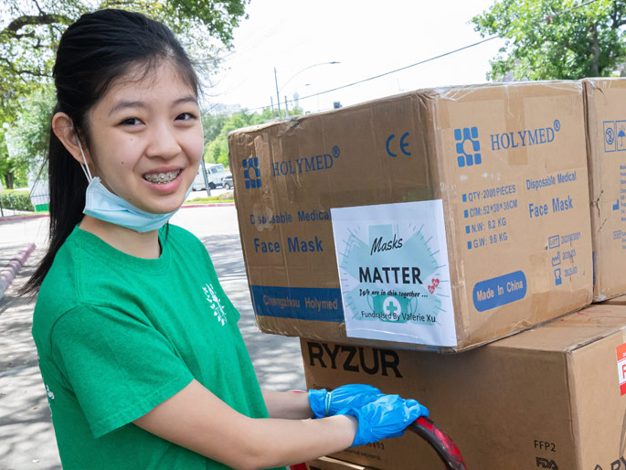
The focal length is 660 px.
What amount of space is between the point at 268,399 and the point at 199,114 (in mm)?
713

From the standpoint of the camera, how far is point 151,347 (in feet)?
3.52

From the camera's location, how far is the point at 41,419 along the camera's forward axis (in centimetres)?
418

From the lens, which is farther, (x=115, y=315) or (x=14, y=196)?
(x=14, y=196)

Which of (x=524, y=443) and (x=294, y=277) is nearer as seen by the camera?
(x=524, y=443)

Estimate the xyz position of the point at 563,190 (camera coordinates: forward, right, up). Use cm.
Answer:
(160, 61, 11)

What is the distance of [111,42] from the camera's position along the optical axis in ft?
3.84

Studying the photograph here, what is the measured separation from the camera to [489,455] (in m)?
1.54

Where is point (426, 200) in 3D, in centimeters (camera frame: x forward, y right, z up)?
(138, 24, 7)

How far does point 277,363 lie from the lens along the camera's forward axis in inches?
190

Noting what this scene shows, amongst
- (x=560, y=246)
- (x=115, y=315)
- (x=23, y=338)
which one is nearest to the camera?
(x=115, y=315)

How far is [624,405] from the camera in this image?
4.83 ft

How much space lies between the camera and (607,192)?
1699mm

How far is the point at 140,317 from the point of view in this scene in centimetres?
110

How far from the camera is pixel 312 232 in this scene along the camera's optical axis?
5.56 ft

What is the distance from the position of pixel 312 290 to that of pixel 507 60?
1853 cm

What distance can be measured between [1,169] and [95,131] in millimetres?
44958

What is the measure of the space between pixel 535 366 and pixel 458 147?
1.62 feet

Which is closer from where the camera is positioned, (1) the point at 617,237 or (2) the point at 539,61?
(1) the point at 617,237

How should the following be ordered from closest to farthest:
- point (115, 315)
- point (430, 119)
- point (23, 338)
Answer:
point (115, 315)
point (430, 119)
point (23, 338)

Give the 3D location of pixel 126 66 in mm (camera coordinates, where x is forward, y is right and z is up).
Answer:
(1171, -327, 296)

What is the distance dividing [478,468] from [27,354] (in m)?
5.12

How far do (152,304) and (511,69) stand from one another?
1932 cm
